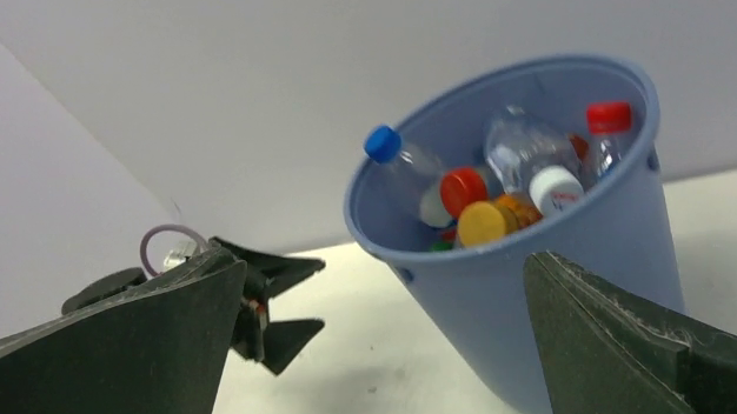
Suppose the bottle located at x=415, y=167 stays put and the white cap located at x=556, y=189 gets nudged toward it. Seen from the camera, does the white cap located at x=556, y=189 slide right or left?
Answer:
left
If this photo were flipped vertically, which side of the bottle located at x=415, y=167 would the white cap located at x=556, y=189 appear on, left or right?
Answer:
right
